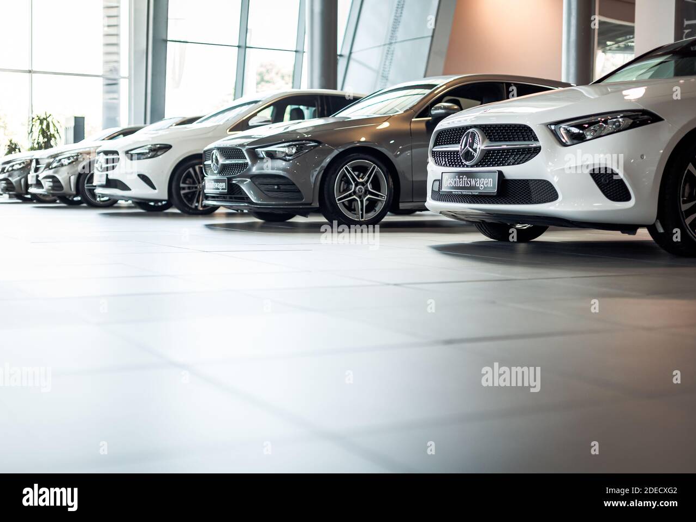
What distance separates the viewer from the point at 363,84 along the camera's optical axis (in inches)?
949

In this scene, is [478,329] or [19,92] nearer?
[478,329]

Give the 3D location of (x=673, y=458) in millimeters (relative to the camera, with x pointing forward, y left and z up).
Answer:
(1951, -698, -423)

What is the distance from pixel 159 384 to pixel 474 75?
721 cm

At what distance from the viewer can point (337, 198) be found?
8.41m

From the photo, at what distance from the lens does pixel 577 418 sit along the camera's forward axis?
223cm

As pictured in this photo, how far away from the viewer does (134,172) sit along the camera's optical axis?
1098 cm

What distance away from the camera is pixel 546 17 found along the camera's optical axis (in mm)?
25114

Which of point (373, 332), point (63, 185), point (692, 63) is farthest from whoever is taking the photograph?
point (63, 185)

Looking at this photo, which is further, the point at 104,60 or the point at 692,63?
the point at 104,60

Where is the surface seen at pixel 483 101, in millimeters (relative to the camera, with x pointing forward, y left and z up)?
(9052, -1350, 1581)

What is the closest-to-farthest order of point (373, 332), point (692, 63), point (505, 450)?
point (505, 450) < point (373, 332) < point (692, 63)

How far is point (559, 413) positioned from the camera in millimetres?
2276

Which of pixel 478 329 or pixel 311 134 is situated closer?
pixel 478 329

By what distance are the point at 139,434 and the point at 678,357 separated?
1.73 meters

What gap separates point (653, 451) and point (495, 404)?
47cm

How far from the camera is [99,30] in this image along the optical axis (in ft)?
84.4

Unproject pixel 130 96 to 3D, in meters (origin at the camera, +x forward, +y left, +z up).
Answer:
(25.56, 6.10, 4.60)

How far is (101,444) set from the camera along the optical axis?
199 centimetres

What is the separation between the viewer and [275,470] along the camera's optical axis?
72.8 inches

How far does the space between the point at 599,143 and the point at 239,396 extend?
3784 mm

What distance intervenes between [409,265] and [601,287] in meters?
1.30

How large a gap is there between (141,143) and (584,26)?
10.0m
